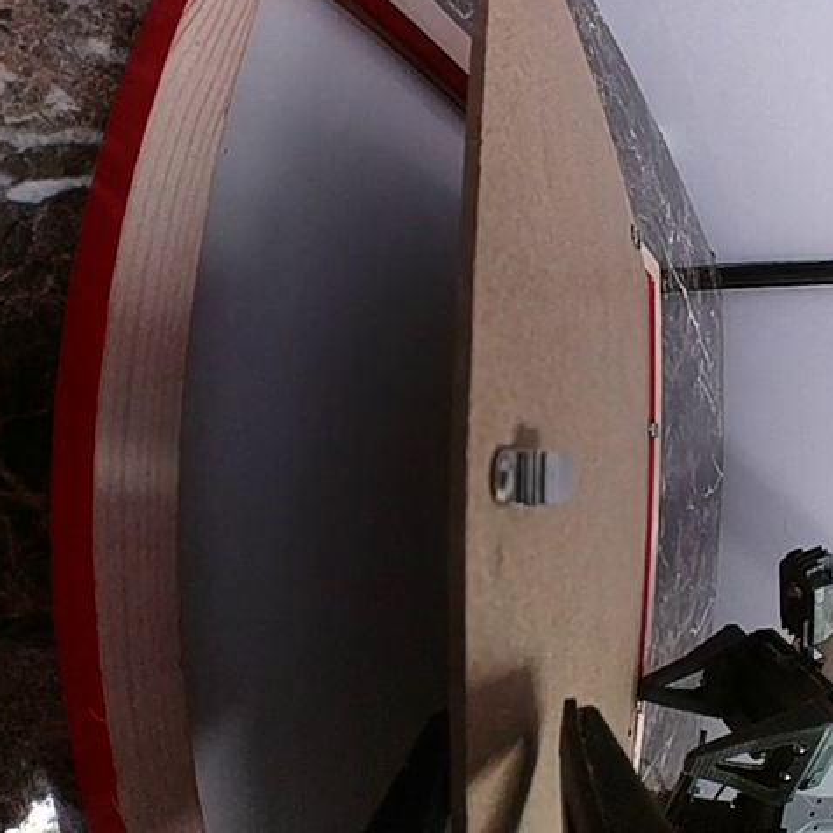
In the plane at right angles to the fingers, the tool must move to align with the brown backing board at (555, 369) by 7 millimeters to the right and 50 millimeters up.
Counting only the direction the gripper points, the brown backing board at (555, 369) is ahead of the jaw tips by 42 millimeters.
